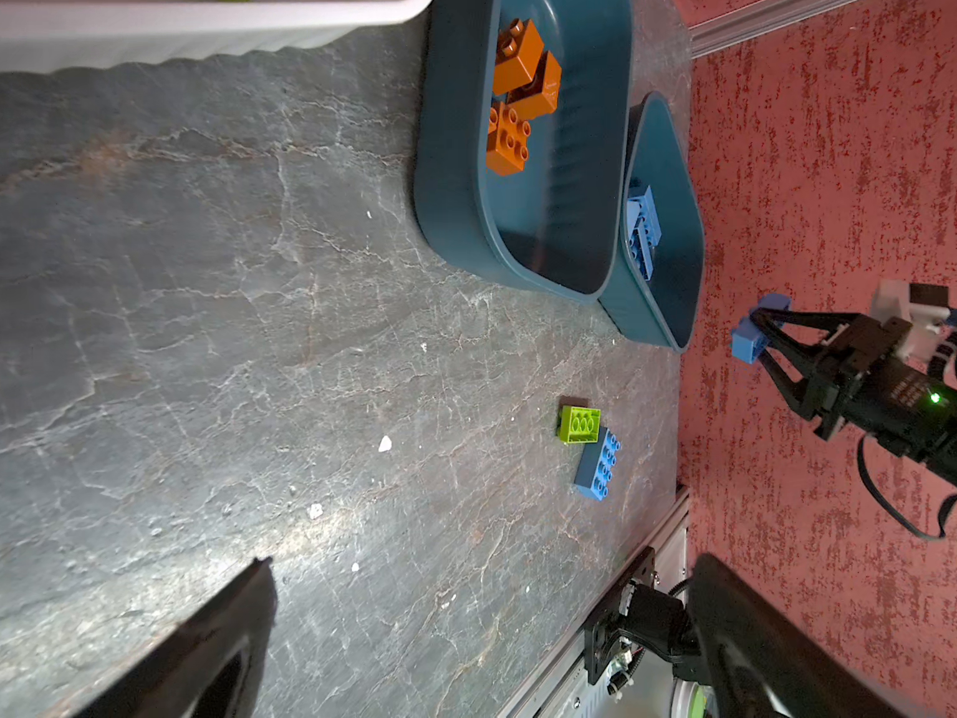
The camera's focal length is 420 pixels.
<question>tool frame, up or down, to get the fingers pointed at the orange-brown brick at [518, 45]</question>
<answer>up</answer>
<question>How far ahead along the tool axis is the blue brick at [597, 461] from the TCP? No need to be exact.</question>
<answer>27 centimetres</answer>
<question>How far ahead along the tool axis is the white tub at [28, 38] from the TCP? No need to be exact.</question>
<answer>4 centimetres</answer>
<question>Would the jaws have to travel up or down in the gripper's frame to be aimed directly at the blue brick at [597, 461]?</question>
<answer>down</answer>
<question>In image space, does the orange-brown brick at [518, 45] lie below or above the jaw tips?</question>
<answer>above</answer>
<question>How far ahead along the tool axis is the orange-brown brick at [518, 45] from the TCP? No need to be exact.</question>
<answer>26 centimetres</answer>
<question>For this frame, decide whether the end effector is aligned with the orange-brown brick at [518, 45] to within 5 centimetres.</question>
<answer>no</answer>
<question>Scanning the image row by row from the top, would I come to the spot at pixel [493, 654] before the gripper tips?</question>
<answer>no</answer>
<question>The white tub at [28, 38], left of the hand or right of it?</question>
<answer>left</answer>
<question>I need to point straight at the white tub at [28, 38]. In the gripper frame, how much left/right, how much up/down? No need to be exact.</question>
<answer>9 centimetres to the left, 10 centimetres up</answer>
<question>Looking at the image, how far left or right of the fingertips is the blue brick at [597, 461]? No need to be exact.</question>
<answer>12 centimetres to the right</answer>
